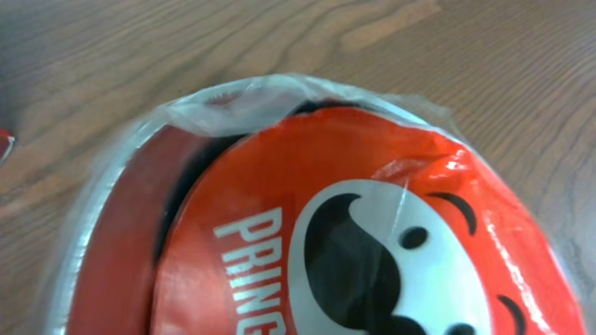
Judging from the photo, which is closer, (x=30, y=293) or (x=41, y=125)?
(x=30, y=293)

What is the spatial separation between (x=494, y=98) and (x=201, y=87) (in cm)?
18.2

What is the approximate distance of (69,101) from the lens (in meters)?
0.17

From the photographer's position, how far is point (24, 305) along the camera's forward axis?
120 mm

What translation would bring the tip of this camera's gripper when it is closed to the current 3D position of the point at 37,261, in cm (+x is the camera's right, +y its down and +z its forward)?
(-11.0, 0.6, 3.3)

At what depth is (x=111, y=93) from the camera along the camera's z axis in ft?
0.56

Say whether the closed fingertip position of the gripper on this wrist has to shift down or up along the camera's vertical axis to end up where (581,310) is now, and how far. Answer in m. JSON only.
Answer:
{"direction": "down", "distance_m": 0.029}

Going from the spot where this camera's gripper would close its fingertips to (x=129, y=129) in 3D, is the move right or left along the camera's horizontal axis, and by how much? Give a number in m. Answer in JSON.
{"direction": "left", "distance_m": 0.089}

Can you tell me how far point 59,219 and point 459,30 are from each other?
10.73 inches

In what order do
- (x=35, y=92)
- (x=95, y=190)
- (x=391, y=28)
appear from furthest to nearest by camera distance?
(x=391, y=28) → (x=35, y=92) → (x=95, y=190)

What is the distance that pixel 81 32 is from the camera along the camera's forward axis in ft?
0.63

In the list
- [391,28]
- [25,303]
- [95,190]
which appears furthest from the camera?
[391,28]

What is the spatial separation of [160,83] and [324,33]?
11.3cm

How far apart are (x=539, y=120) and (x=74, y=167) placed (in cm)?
26.5

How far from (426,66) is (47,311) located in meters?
0.24

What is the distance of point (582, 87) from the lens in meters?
0.20

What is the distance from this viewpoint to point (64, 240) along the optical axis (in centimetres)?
13.3

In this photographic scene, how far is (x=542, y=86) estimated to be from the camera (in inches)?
7.79

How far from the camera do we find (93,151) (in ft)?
0.51

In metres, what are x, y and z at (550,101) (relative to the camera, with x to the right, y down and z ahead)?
(0.164, -0.041, 0.192)

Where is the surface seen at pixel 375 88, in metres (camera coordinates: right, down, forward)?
(0.050, -0.048, 0.187)

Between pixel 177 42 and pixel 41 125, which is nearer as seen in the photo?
pixel 41 125

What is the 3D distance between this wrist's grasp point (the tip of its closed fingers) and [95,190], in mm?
111

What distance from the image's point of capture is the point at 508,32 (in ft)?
0.73

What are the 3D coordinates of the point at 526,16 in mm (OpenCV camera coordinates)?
(180, -117, 233)

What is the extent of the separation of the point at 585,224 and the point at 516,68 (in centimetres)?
11.0

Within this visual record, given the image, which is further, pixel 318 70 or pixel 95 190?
pixel 318 70
